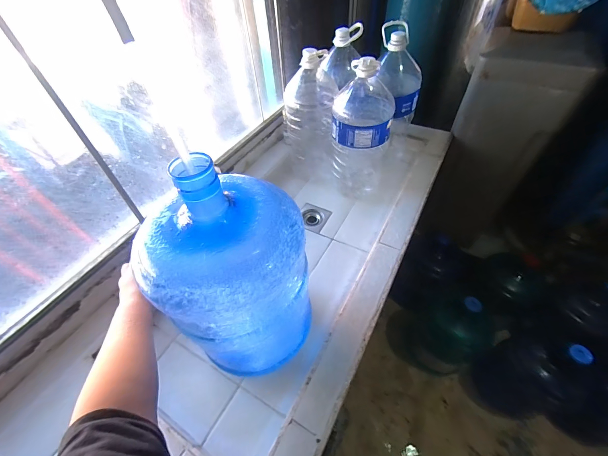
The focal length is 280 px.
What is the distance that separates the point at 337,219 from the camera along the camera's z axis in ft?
2.974

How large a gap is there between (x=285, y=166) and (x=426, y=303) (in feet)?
2.815

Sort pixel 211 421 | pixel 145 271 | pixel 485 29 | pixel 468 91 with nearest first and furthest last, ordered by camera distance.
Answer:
pixel 145 271
pixel 211 421
pixel 468 91
pixel 485 29

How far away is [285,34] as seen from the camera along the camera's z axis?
3.076 feet

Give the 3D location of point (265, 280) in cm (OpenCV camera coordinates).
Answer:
(-5.0, 6.9, 36.3)

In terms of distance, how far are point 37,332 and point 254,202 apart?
1.890 ft

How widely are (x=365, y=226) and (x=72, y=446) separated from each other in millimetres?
767

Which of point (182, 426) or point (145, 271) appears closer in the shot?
point (145, 271)

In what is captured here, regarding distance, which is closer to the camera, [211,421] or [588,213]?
[211,421]

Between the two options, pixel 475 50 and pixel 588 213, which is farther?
pixel 475 50

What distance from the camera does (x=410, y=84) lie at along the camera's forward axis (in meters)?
0.883

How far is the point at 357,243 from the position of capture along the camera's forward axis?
847 mm

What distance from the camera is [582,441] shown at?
1.073 m

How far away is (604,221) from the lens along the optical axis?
1.001m

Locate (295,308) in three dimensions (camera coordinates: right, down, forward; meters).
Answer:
(-0.014, 0.140, 0.485)

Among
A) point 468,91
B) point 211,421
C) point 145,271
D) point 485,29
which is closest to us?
point 145,271

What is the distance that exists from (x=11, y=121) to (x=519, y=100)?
122.9cm

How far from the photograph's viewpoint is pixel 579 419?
1.052 metres

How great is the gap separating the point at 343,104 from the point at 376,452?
1.275 m

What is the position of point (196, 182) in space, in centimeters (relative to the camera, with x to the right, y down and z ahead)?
(-13.3, -5.6, 34.5)

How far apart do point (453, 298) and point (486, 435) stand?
21.65 inches

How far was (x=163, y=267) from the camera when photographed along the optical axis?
35.2 centimetres

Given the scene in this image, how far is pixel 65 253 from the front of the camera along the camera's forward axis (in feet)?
1.956
